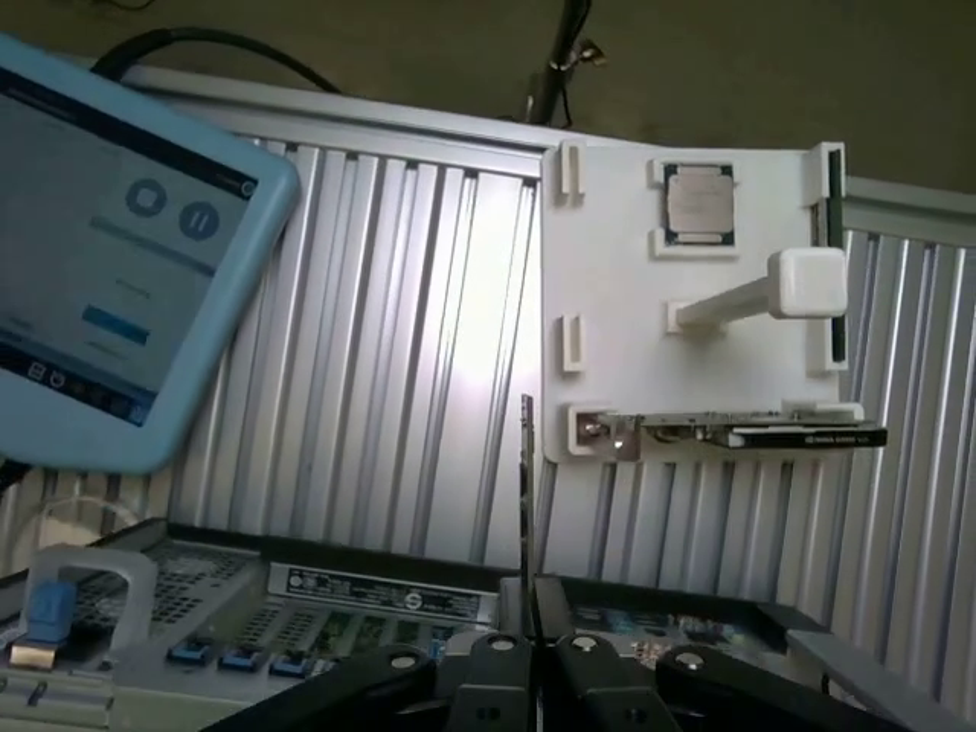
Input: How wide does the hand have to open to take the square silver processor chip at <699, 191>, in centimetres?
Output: Roughly 4.3 cm.
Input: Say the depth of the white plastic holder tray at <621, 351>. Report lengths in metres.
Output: Roughly 0.392 m.
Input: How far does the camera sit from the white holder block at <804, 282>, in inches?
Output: Roughly 9.9 in.
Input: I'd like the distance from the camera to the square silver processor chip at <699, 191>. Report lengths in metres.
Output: Roughly 0.383 m.
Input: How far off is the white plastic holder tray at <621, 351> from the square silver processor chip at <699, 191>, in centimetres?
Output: Roughly 11.4 cm.
